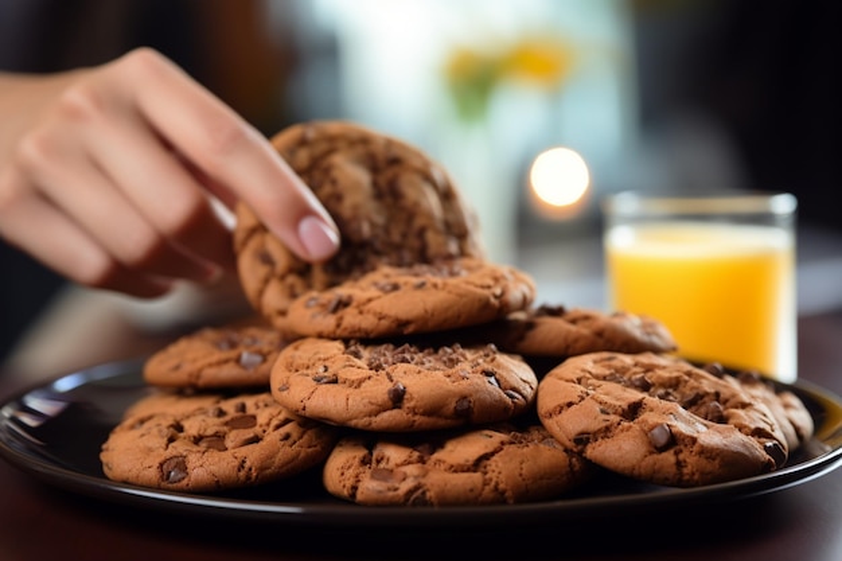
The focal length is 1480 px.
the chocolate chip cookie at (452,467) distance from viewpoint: 41 centimetres
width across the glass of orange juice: 7 centimetres
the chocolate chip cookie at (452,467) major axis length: 7 centimetres
